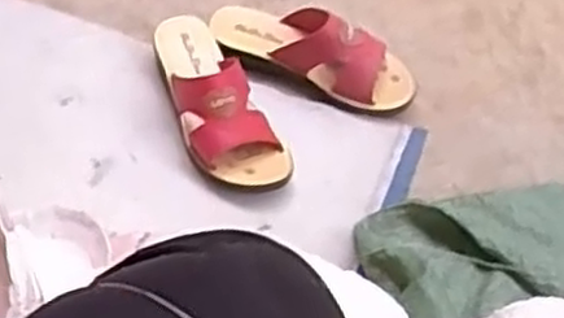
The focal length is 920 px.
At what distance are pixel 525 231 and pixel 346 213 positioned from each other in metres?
0.17

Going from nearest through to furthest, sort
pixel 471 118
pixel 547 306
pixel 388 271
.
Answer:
pixel 547 306 → pixel 388 271 → pixel 471 118

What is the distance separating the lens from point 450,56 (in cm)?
106.4

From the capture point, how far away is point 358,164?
93.4 cm

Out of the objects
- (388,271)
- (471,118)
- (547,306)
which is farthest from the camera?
(471,118)

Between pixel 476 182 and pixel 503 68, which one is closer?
pixel 476 182

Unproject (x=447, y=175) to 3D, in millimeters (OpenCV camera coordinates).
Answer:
(169, 17, 964)

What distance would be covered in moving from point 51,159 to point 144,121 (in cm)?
10.5

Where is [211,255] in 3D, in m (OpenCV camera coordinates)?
(-0.029, 0.039, 0.377)

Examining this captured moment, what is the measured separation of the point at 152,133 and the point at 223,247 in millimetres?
590

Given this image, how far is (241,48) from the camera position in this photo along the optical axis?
994 millimetres

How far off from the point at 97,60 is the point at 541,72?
0.49 metres

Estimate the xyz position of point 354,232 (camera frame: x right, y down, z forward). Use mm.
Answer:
(69, 71, 895)

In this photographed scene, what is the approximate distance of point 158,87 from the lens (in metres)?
0.98

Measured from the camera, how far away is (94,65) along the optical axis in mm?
993

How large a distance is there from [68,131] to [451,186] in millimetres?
400

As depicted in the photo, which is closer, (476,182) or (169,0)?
(476,182)

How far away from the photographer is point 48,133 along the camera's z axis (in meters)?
0.94

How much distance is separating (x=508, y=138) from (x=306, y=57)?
0.23 m

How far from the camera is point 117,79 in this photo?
0.98 metres

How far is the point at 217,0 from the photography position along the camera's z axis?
1.07 metres

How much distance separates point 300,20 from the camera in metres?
1.00

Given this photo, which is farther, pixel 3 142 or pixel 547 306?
pixel 3 142
